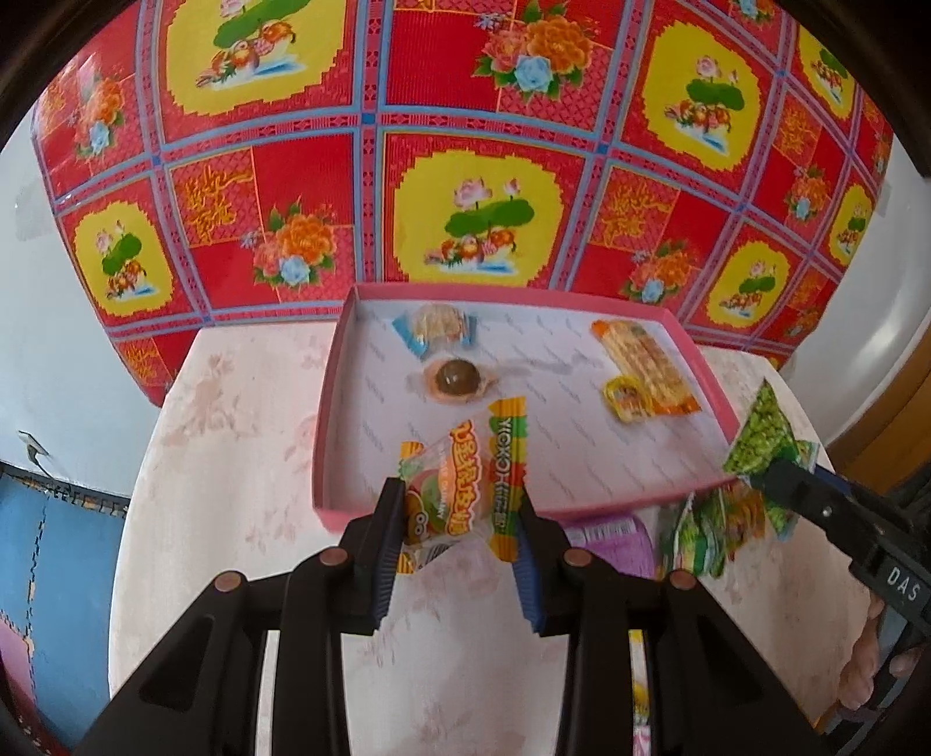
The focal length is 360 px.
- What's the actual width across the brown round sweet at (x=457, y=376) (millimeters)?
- ~28 millimeters.
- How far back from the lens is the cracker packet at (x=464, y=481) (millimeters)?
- ~97 millimeters.
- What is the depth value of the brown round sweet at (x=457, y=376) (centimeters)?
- ~22.3 centimeters.
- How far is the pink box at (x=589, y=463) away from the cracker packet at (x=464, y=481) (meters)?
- ~0.140 meters.
